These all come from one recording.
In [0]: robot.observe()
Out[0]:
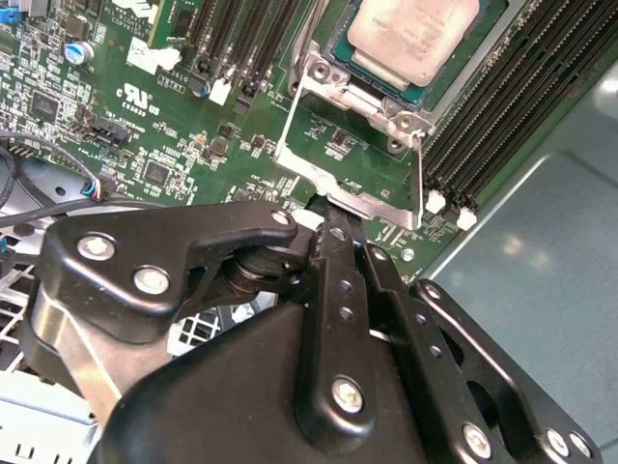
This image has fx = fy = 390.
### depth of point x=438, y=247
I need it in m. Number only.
0.225

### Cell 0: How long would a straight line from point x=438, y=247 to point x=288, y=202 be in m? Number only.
0.092

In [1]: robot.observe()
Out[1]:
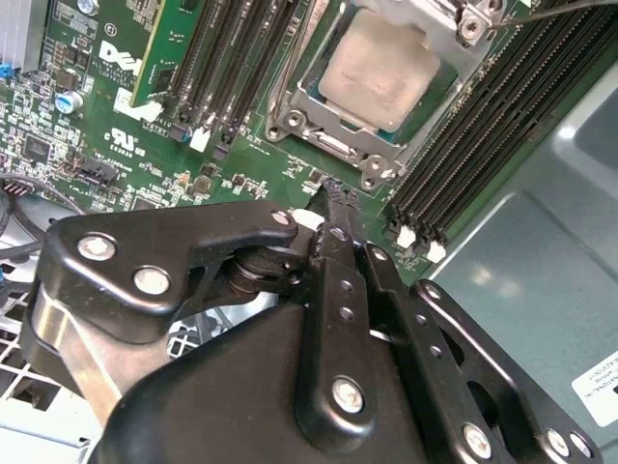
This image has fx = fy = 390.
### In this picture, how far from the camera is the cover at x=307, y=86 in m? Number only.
0.173

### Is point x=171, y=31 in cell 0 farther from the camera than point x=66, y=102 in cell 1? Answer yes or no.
no

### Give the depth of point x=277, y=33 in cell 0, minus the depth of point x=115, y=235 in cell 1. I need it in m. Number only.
0.089

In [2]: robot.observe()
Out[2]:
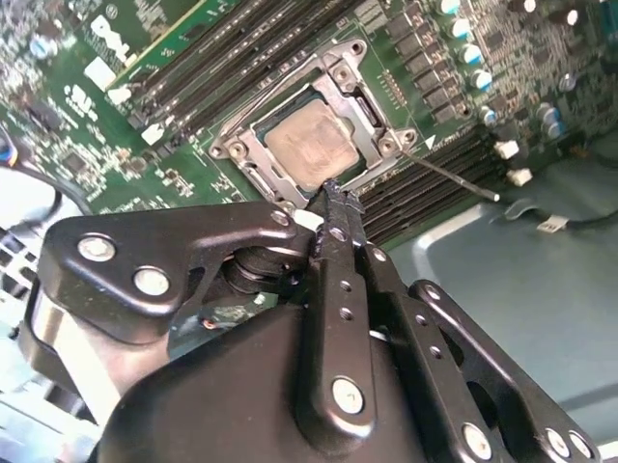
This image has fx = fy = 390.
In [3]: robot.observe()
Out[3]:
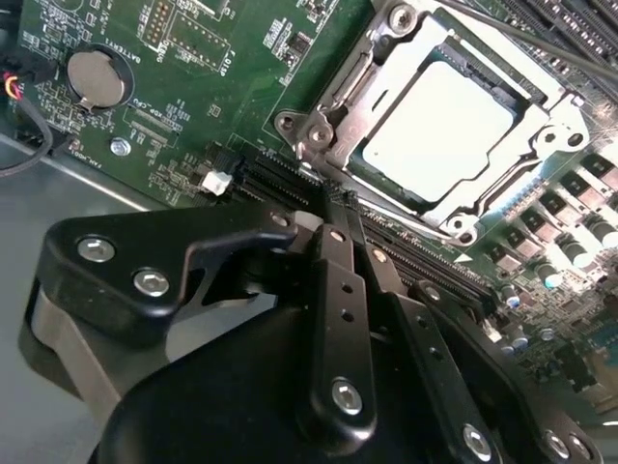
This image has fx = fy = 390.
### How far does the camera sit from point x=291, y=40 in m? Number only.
0.130

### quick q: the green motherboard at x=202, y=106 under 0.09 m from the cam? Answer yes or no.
no

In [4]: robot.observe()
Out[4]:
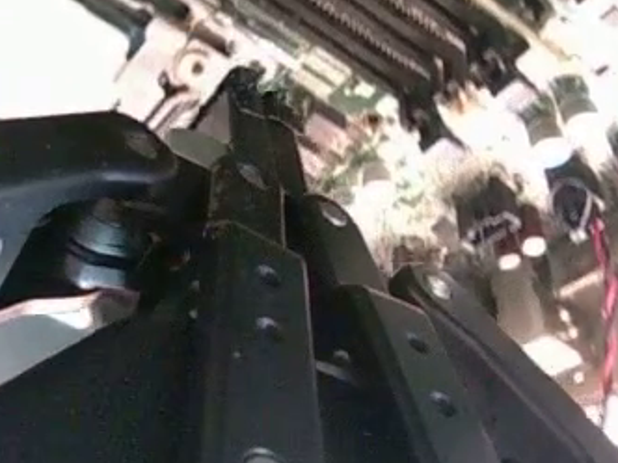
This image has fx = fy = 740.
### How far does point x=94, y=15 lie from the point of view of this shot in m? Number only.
0.155

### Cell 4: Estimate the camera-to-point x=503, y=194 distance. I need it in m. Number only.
0.197

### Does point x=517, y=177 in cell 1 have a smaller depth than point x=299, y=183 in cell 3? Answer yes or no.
no

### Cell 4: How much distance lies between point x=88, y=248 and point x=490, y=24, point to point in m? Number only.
0.099

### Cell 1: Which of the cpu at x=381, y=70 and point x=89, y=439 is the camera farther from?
point x=89, y=439

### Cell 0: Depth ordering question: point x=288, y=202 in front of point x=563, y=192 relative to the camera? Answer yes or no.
no

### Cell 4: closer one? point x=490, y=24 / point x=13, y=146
point x=13, y=146

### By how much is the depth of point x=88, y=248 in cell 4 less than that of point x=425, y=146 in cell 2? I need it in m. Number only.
0.114

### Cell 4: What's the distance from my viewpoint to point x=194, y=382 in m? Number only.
0.075

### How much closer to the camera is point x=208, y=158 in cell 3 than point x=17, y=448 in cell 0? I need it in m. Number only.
0.037

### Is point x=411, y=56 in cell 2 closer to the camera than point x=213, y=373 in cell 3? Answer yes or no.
no

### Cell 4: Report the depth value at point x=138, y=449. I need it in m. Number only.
0.068

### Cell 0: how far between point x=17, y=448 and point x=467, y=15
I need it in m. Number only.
0.295

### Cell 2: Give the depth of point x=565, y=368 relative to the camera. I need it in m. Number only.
0.149

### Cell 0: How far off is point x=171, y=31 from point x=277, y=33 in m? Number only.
0.044

